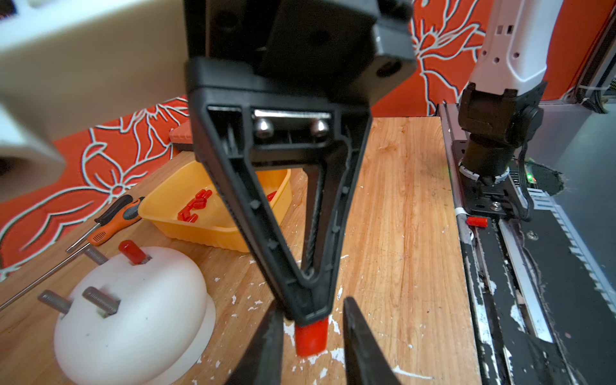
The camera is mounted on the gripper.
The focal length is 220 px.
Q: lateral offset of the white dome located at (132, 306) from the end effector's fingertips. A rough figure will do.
15 cm left
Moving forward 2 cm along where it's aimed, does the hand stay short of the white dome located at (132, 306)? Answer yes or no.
yes
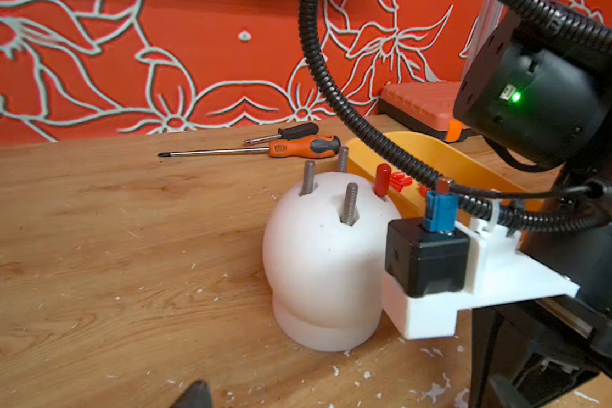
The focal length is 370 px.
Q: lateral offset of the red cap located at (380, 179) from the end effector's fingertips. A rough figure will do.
3 cm right
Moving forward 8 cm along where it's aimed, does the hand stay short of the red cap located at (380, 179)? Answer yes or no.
yes
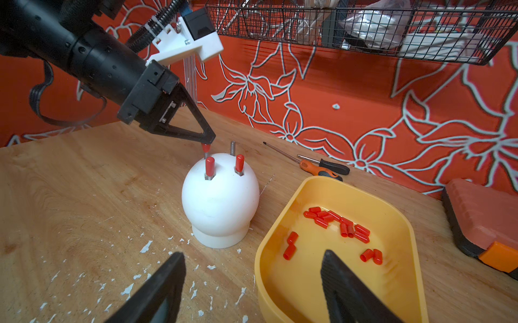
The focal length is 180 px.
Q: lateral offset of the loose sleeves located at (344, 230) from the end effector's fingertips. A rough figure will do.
16 cm right
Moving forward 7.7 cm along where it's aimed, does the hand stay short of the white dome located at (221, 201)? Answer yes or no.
yes
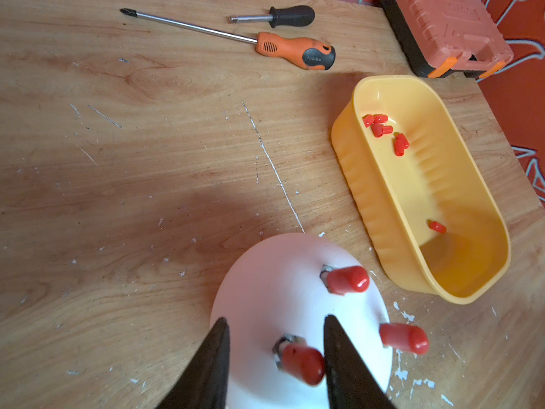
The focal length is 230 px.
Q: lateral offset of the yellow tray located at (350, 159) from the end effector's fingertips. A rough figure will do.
9 cm right
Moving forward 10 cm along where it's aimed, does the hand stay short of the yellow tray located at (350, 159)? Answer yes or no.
yes
